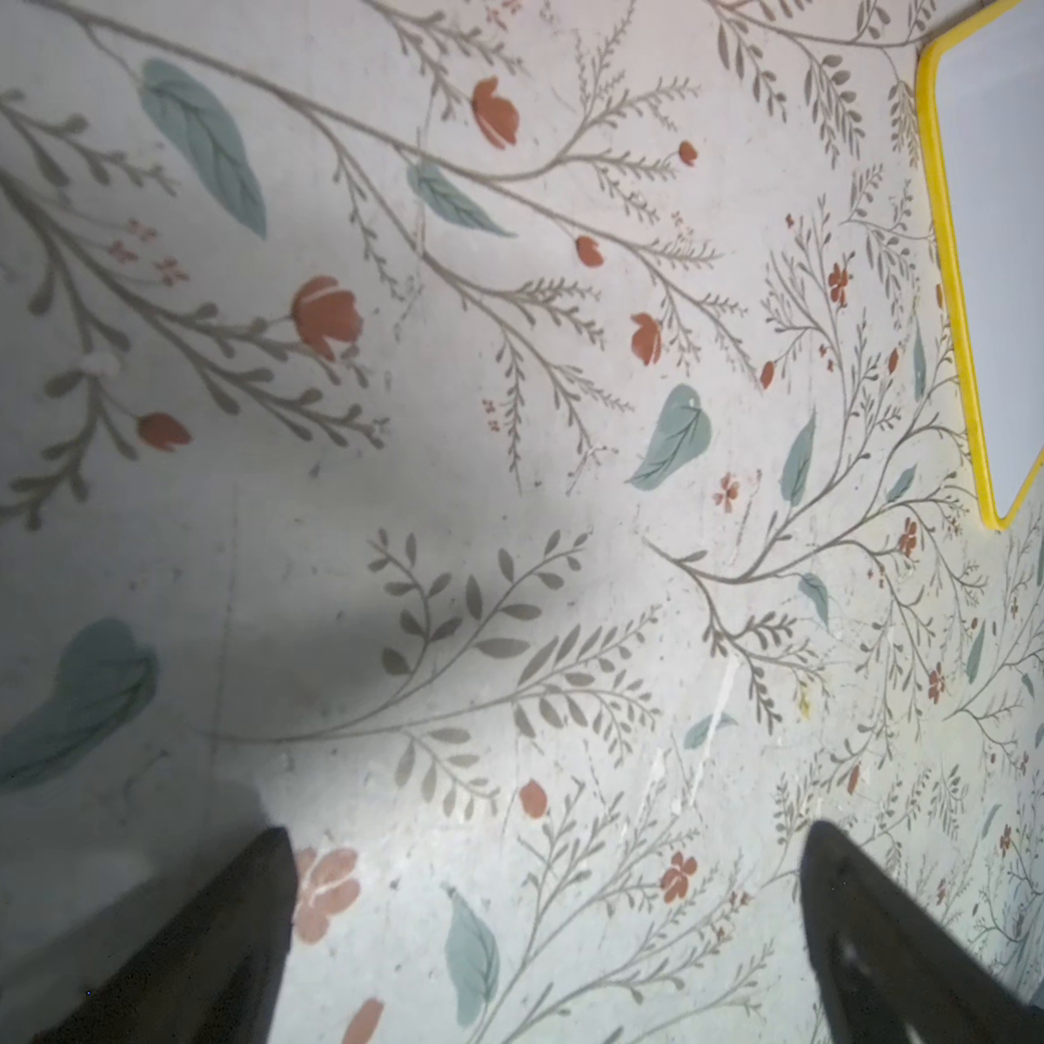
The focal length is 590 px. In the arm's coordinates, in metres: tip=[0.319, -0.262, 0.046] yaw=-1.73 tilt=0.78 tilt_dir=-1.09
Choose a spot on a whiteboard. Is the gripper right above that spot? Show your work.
Whiteboard: at (1017, 77)
Where the gripper would land: (454, 784)
Offset right in the picture ≈ 0.302 m
Offset up in the picture ≈ 0.243 m
Picture right, in the arm's axes = (cos(yaw), sin(yaw)) = (cos(-1.73), sin(-1.73)) = (-0.159, -0.987)
Picture up, in the arm's axes = (-sin(yaw), cos(yaw)) = (0.987, -0.159)
Move = offset right × picture right + offset up × picture up = 0.302 × (-0.159, -0.987) + 0.243 × (0.987, -0.159) = (0.192, -0.337) m
Goal = tip + move = (0.319, -0.262) + (0.192, -0.337) = (0.511, -0.599) m
Length of the move = √(0.192² + (-0.337)²) = 0.388 m
Lined up (within 0.02 m)? 0.388 ≥ 0.02, so no
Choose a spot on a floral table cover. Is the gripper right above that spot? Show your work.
Floral table cover: at (338, 444)
Where the gripper would land: (454, 784)
Offset right in the picture ≈ -0.022 m
Offset up in the picture ≈ 0.063 m
Picture right, in the arm's axes = (cos(yaw), sin(yaw)) = (cos(-1.73), sin(-1.73)) = (-0.159, -0.987)
Picture up, in the arm's axes = (-sin(yaw), cos(yaw)) = (0.987, -0.159)
Move = offset right × picture right + offset up × picture up = -0.022 × (-0.159, -0.987) + 0.063 × (0.987, -0.159) = (0.066, 0.012) m
Goal = tip + move = (0.319, -0.262) + (0.066, 0.012) = (0.385, -0.250) m
Length of the move = √(0.066² + 0.012²) = 0.067 m
Lined up (within 0.02 m)? 0.067 ≥ 0.02, so no
